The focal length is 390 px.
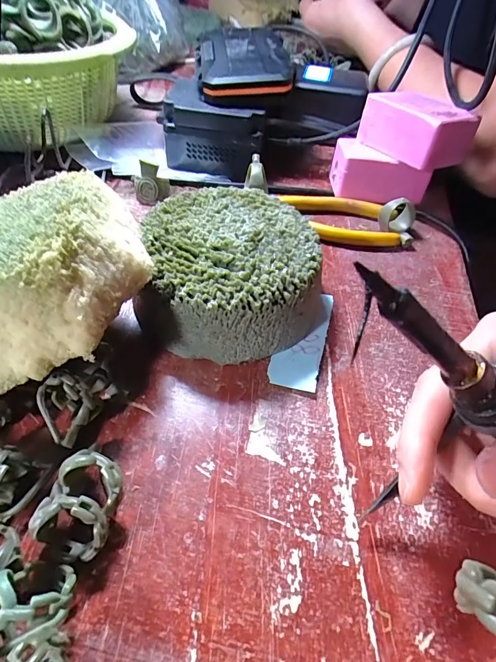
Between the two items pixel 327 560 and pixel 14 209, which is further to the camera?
pixel 14 209

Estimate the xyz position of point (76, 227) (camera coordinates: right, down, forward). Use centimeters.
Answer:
(-6.8, -4.1, 15.4)

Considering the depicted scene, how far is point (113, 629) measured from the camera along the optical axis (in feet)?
0.439

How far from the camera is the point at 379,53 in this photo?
0.378 metres

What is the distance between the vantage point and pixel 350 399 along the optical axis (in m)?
0.199

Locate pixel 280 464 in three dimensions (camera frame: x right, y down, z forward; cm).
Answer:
(1.5, 6.0, 17.5)

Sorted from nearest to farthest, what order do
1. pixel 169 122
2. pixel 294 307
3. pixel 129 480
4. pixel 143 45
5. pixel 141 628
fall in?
pixel 141 628, pixel 129 480, pixel 294 307, pixel 169 122, pixel 143 45

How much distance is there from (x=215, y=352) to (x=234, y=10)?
2.148ft

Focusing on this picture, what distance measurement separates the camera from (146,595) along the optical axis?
141 mm

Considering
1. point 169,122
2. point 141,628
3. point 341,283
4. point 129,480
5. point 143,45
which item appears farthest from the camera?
point 143,45

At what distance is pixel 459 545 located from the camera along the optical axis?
0.515 feet

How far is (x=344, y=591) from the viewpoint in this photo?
0.474ft

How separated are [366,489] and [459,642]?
57 mm

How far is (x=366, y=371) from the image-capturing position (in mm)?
210

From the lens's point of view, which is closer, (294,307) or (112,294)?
(112,294)

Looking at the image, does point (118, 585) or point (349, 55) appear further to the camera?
point (349, 55)

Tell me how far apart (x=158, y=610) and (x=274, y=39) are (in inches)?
15.70

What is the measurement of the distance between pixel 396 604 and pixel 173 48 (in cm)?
55.1

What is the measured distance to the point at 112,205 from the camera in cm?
18.1

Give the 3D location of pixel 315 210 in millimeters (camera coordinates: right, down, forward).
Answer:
(53, -94, 301)

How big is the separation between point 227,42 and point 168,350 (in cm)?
28.4

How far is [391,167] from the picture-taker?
0.285 m

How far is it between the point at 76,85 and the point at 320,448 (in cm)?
30.3
